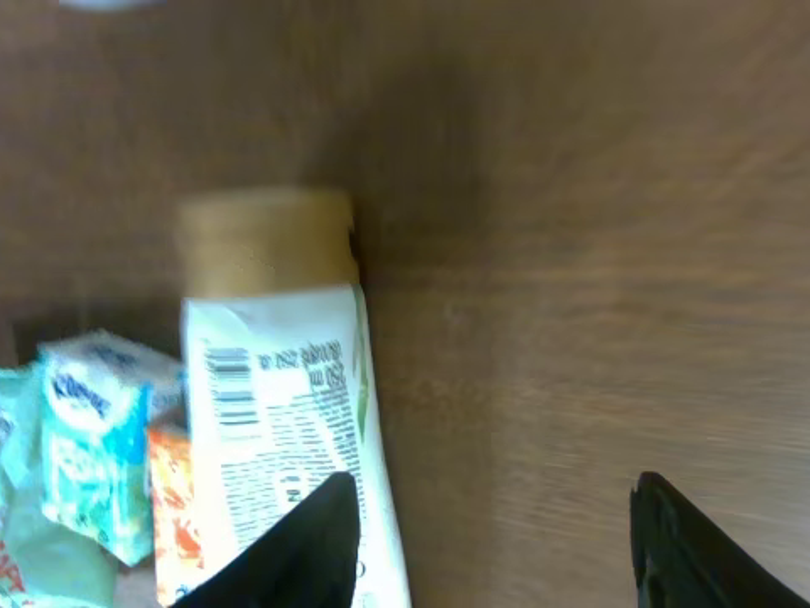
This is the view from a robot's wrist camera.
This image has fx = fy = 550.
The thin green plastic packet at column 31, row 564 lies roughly 227 mm from the fingertips.
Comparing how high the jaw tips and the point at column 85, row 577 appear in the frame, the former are higher.
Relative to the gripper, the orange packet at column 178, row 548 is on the left.
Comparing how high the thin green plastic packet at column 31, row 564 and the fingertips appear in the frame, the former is lower.
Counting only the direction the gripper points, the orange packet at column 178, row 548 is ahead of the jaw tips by 65 mm.
